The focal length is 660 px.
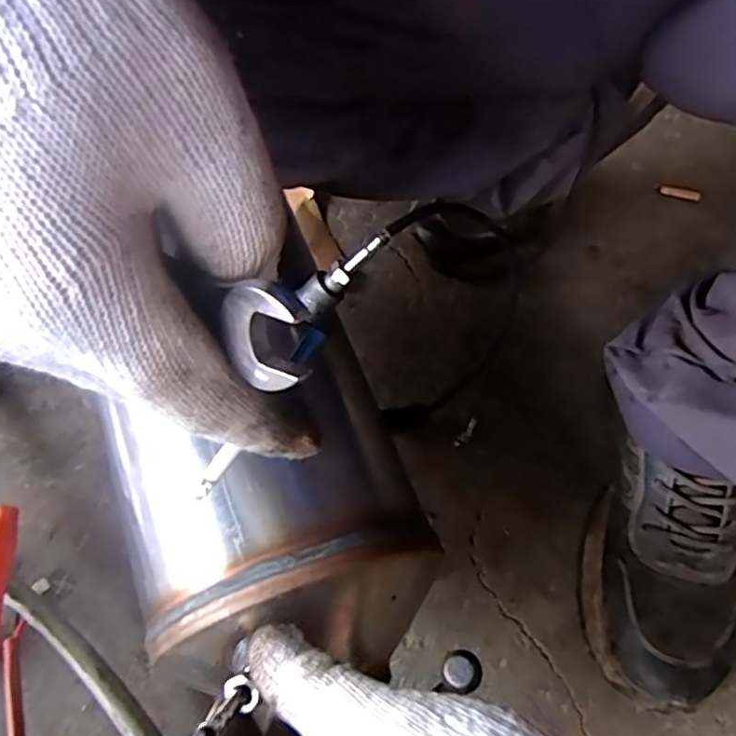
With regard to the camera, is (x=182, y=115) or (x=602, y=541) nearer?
(x=182, y=115)

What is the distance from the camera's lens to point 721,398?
33.8cm

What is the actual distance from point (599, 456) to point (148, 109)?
453mm

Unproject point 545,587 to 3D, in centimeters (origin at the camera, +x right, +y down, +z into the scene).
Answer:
(12.5, 15.6, 46.2)

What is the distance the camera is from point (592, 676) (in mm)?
433

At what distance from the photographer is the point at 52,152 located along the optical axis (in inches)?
5.04

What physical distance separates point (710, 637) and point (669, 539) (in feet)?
0.20

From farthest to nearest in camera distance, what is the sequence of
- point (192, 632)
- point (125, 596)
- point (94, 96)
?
point (125, 596) > point (192, 632) > point (94, 96)

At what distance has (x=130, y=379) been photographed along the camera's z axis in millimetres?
154

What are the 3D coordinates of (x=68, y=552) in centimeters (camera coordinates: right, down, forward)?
(-21.2, 13.1, 45.6)

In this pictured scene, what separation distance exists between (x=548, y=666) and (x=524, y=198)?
33.5cm

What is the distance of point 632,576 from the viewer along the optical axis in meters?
0.41

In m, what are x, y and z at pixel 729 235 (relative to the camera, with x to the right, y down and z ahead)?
(0.339, -0.123, 0.633)

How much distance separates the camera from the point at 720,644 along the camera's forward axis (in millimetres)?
400

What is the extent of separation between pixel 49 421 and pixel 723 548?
48.8 centimetres

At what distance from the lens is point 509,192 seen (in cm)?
50.1

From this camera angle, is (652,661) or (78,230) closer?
(78,230)

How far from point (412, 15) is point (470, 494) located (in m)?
0.33

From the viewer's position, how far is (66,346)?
0.14 metres

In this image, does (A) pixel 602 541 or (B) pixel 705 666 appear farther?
(A) pixel 602 541

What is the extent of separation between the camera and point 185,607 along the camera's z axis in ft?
0.89

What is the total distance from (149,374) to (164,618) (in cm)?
17.0

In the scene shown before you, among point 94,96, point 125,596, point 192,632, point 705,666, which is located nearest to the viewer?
point 94,96
